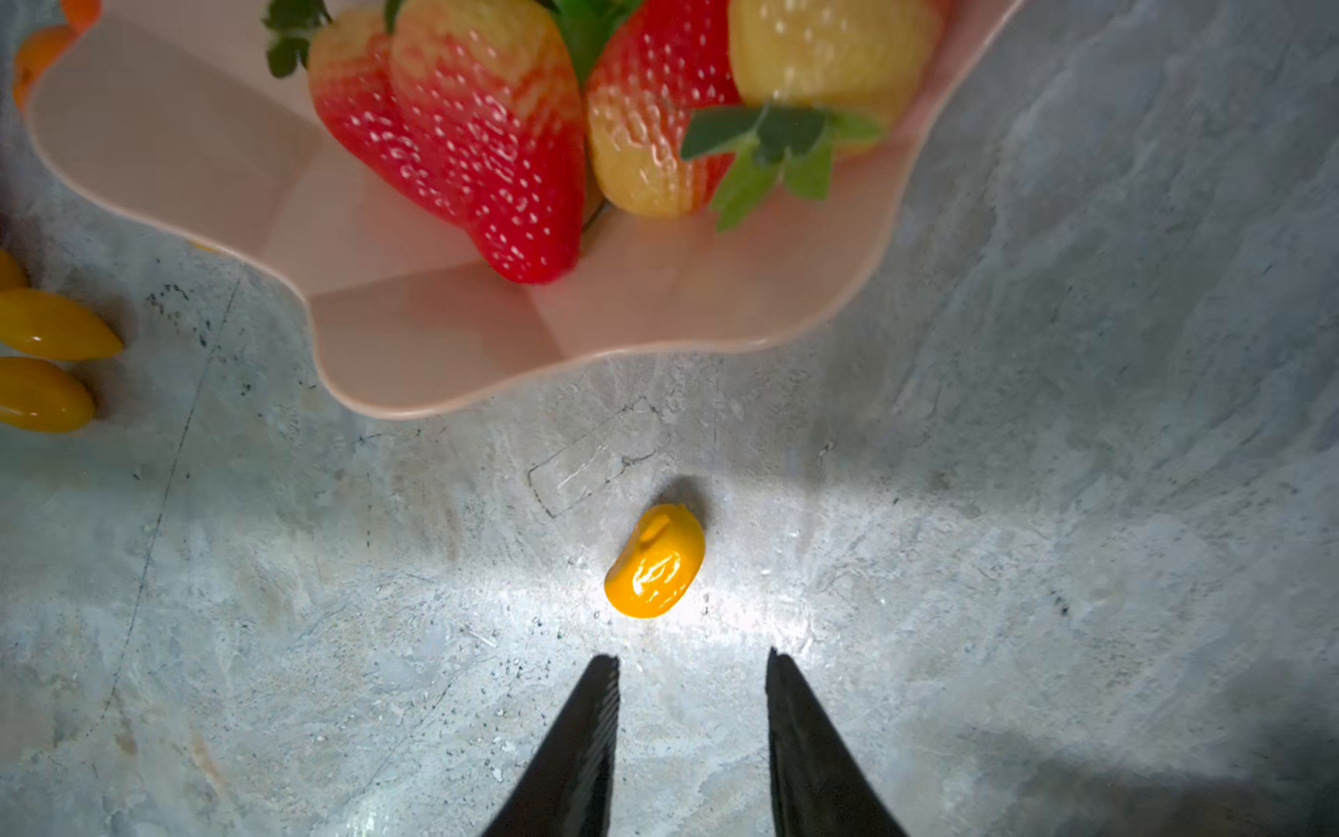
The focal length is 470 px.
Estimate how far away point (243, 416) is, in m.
0.189
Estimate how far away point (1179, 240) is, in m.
0.137
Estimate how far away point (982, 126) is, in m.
0.141
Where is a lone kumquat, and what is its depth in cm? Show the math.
Location: (656, 562)
Edge pixels: (627, 616), (690, 510)
Span in the image = sqrt((690 - 627)^2 + (616 - 510)^2) = 123 px
Physical span ≈ 3.8 cm
Distance from the camera = focal length * physical span / span in the image = 470 * 3.8 / 123 = 14.5 cm
